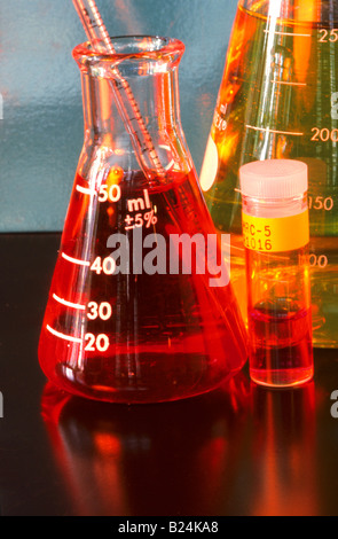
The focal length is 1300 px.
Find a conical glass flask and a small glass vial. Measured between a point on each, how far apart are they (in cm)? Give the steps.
Conical glass flask: at (139, 247), depth ≈ 30.4 cm
Small glass vial: at (276, 272), depth ≈ 31.6 cm
Gap across the image ≈ 3.4 cm
Depth gap = 31.6 - 30.4 = 1.2 cm
Total distance = sqrt(gap across the image^2 + depth gap^2) = sqrt(3.4^2 + 1.2^2) = 3.6 cm
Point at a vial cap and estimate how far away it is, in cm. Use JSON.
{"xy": [274, 179], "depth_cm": 30.4}
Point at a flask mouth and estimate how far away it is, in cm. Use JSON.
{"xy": [133, 51], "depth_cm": 31.7}
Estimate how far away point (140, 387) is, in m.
0.307
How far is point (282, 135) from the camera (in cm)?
32.7
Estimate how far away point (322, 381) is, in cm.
32.6
